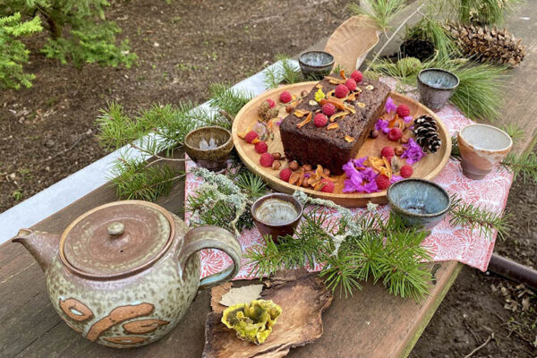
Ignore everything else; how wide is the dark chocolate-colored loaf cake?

11.3cm

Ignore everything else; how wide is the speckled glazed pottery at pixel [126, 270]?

14.5cm

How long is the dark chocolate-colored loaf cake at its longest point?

17.5cm

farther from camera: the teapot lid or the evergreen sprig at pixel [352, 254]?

the evergreen sprig

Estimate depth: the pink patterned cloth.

78.9cm

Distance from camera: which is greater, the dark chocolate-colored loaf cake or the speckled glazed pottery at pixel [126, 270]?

the dark chocolate-colored loaf cake

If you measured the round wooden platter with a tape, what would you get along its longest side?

31.4cm

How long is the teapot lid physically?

11.9cm

